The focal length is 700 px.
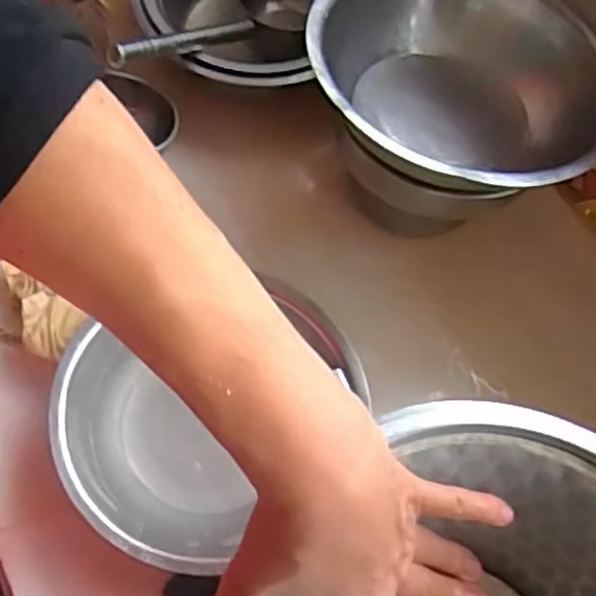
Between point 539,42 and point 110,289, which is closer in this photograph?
point 110,289

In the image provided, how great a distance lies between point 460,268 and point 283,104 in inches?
12.65

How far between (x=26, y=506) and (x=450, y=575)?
0.513 meters

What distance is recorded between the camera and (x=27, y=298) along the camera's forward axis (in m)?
0.747

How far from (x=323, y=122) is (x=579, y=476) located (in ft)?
2.152

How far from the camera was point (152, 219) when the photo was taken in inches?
8.98

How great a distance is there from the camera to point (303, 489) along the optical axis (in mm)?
244

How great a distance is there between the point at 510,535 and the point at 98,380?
1.547 feet

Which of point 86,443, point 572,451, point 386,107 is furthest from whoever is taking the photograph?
point 386,107

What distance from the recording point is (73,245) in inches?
8.68

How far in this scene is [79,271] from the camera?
22.6 cm

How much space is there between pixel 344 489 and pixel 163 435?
51.6cm

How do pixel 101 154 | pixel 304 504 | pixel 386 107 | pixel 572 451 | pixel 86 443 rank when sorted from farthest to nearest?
pixel 386 107 → pixel 86 443 → pixel 572 451 → pixel 304 504 → pixel 101 154

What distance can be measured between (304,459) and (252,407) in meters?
0.026

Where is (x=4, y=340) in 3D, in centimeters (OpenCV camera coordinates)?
(-34.4, 5.0, 78.8)

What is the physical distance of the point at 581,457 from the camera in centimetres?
35.1

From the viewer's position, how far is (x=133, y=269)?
22.5 centimetres

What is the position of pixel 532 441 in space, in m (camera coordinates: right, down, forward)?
(0.112, 0.070, 0.353)

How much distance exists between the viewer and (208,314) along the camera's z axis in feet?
0.775

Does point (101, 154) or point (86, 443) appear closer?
point (101, 154)

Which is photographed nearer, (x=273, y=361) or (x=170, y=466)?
(x=273, y=361)

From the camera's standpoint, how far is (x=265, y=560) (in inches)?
10.32

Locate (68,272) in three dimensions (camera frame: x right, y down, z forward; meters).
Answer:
(-0.076, -0.008, 0.227)
